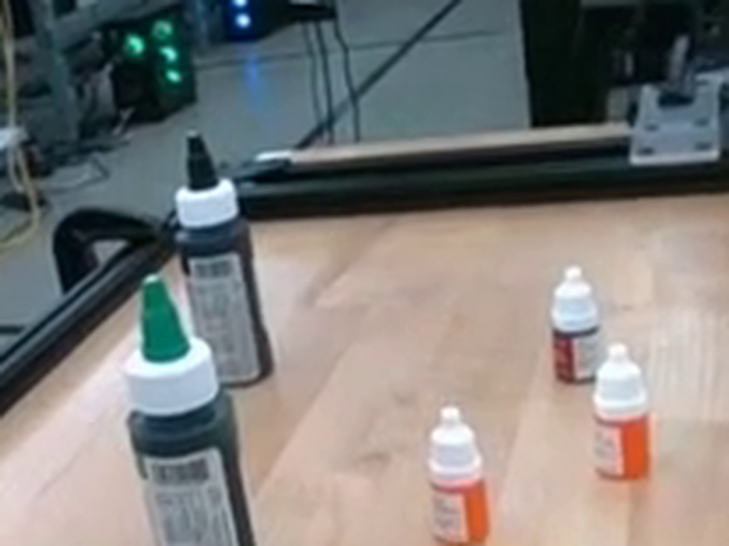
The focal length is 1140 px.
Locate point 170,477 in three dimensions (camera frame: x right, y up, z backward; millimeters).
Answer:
(-61, -64, -351)

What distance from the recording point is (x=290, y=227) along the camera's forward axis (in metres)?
0.776

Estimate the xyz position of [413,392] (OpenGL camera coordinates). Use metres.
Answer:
(0.021, -0.055, -0.522)

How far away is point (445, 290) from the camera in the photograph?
24.88 inches

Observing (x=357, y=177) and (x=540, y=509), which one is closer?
(x=540, y=509)

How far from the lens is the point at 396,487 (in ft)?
1.471

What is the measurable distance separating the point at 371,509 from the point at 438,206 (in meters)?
0.359

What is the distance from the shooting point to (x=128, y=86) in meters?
4.309

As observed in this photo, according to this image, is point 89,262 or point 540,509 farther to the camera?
point 89,262

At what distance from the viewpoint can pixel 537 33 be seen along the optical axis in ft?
3.772

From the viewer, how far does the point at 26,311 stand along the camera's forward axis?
2.994 m

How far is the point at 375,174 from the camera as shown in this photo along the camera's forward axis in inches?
32.09

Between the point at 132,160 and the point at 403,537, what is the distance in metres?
3.768

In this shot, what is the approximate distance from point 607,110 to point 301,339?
58.0cm

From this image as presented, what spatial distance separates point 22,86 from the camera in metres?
4.107

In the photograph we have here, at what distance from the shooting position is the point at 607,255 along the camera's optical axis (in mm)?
651

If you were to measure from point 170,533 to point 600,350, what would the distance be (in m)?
0.255

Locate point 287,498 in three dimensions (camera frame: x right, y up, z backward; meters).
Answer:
(-0.032, -0.090, -0.448)

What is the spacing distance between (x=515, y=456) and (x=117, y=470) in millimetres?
169

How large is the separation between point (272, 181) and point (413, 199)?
124 mm
